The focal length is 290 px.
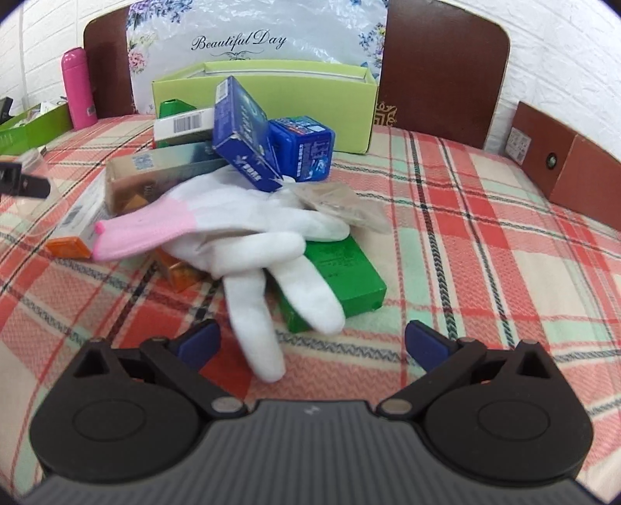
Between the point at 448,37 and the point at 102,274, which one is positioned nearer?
the point at 102,274

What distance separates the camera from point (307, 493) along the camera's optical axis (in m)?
0.033

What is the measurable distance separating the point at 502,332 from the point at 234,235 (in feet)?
0.617

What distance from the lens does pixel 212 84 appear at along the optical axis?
11.03 inches

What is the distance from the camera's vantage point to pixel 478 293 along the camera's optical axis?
19.0 cm

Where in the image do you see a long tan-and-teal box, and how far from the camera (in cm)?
(163,171), 17.1 cm

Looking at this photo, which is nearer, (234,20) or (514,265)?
(514,265)

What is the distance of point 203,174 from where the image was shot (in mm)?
190

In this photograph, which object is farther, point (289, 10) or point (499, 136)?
point (499, 136)

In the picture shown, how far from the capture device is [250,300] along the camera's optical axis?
0.482 ft

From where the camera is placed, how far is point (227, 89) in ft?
0.639

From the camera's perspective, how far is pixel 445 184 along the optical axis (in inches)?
11.92

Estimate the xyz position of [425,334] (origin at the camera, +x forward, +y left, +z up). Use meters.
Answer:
(0.108, -0.047, -0.034)

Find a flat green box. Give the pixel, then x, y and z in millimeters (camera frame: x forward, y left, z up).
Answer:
(349, 272), at (164, -22, -12)

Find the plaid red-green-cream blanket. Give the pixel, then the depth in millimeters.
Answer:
(485,241), 238 millimeters

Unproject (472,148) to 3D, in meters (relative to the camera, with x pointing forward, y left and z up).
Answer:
(0.400, -0.265, 0.169)

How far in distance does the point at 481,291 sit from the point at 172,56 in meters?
0.584

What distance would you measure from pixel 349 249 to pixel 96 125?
58.2 centimetres

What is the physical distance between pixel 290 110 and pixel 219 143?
16.8 centimetres

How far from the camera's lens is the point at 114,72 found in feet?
1.374
